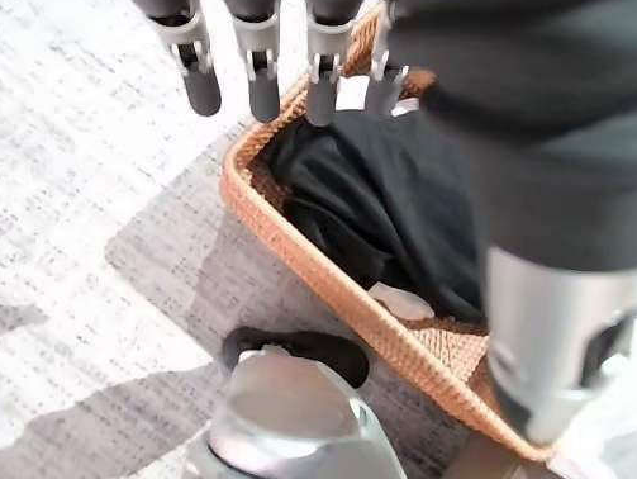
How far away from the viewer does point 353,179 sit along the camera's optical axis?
0.350 meters

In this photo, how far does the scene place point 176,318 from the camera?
52.8cm

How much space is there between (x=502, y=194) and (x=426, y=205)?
0.982ft

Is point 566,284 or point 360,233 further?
point 360,233

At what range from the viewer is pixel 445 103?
63 millimetres

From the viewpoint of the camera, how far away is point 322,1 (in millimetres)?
119

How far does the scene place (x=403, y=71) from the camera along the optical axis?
5.92 inches

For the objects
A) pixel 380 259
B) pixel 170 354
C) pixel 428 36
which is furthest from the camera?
pixel 170 354

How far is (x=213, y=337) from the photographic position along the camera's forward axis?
1.740 ft

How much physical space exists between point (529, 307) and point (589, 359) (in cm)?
1.6

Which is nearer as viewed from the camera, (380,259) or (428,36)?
(428,36)

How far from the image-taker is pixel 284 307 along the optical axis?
539 millimetres

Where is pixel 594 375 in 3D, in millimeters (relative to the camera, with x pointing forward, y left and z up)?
(78, -53, -26)

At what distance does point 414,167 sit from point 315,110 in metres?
0.184

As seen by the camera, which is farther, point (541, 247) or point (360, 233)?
point (360, 233)

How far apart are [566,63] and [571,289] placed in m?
0.036

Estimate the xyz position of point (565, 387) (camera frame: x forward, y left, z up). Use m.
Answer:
(0.082, -0.049, -0.030)

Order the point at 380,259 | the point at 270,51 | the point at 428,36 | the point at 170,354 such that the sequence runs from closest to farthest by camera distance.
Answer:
1. the point at 428,36
2. the point at 270,51
3. the point at 380,259
4. the point at 170,354

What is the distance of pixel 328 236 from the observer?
38.1cm

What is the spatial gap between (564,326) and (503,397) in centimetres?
3.3

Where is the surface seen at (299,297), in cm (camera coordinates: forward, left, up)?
(54.0, 2.6, -7.9)

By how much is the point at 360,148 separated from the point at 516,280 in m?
0.289

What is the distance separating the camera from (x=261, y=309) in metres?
0.537
